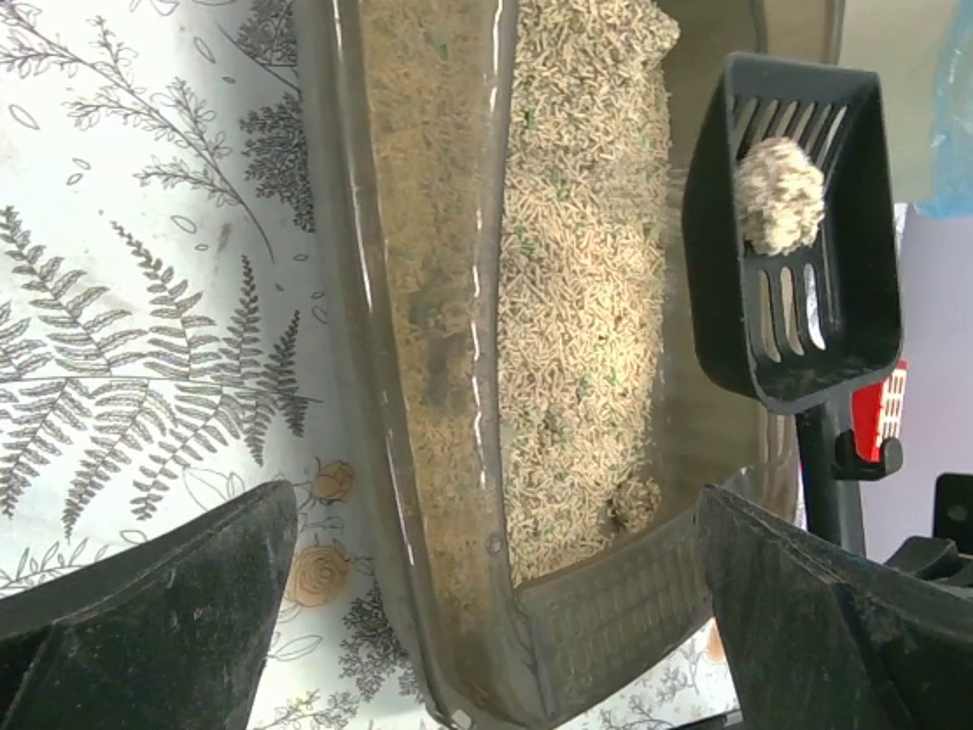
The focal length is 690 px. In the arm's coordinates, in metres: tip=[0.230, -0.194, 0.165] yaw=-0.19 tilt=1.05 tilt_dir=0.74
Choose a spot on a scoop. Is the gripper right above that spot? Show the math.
Scoop: at (798, 328)
Going straight down, the gripper lands at: (216, 439)
Error right in the picture ≈ 0.165 m
Error up in the picture ≈ 0.041 m
Picture right, in the arm's axes = (cos(yaw), sin(yaw)) = (cos(-0.19), sin(-0.19)) = (0.982, -0.189)
Picture up, in the arm's axes = (-sin(yaw), cos(yaw)) = (0.189, 0.982)
Move = error right × picture right + error up × picture up = 0.165 × (0.982, -0.189) + 0.041 × (0.189, 0.982) = (0.170, 0.009) m
Target = tip + move = (0.230, -0.194) + (0.170, 0.009) = (0.400, -0.185) m
Length of the move = √(0.170² + 0.009²) = 0.170 m
Lined up (within 0.02 m)? 0.170 ≥ 0.02, so no
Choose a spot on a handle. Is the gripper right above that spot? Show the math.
Handle: at (833, 501)
Going straight down, the gripper lands at: (216, 439)
Error right in the picture ≈ 0.154 m
Error up in the picture ≈ -0.021 m
Picture right, in the arm's axes = (cos(yaw), sin(yaw)) = (cos(-0.19), sin(-0.19)) = (0.982, -0.189)
Picture up, in the arm's axes = (-sin(yaw), cos(yaw)) = (0.189, 0.982)
Move = error right × picture right + error up × picture up = 0.154 × (0.982, -0.189) + (-0.021) × (0.189, 0.982) = (0.147, -0.050) m
Target = tip + move = (0.230, -0.194) + (0.147, -0.050) = (0.377, -0.244) m
Length of the move = √(0.147² + (-0.050)²) = 0.155 m
Lined up (within 0.02 m)? 0.155 ≥ 0.02, so no
